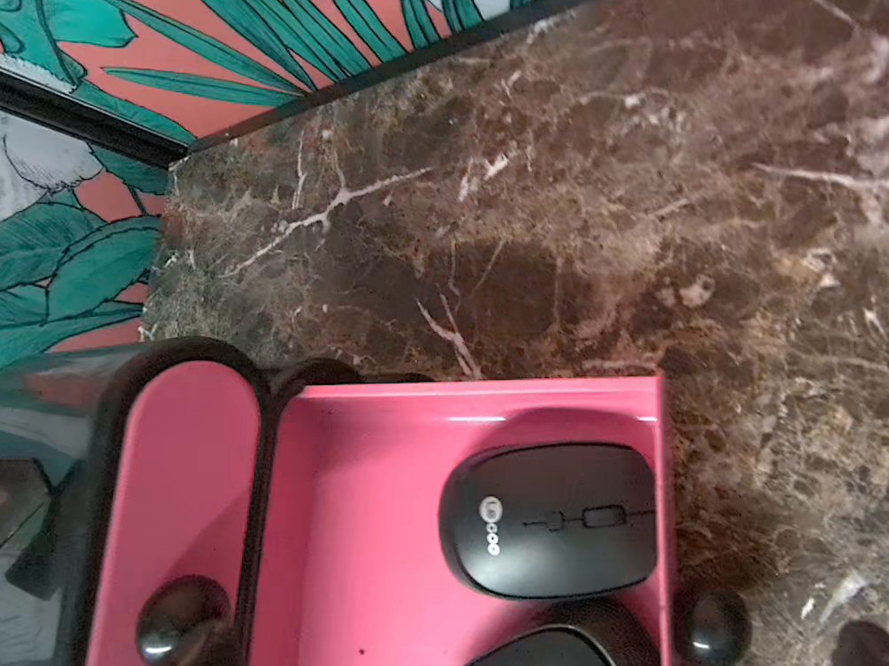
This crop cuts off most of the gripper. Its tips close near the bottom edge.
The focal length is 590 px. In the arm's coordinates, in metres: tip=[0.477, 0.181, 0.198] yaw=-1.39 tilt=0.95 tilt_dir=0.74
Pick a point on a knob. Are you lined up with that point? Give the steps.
Knob: pixel (708, 627)
Going straight down, the gripper lands at: (806, 566)
Gap right in the image ~ -0.026 m
Gap up in the image ~ -0.018 m
Image right, in the arm's axes = (cos(yaw), sin(yaw)) = (cos(-1.39), sin(-1.39)) = (0.180, -0.984)
Image up, in the arm's axes = (-sin(yaw), cos(yaw)) = (0.984, 0.180)
Move = gap right * image right + gap up * image up = -0.026 * (0.180, -0.984) + (-0.018) * (0.984, 0.180) = (-0.022, 0.022) m
Goal = tip + move = (0.477, 0.181) + (-0.022, 0.022) = (0.455, 0.203) m
Distance to move = sqrt((-0.022)**2 + 0.022**2) = 0.031 m
Lined up (within 0.02 m)? 0.031 >= 0.02, so no
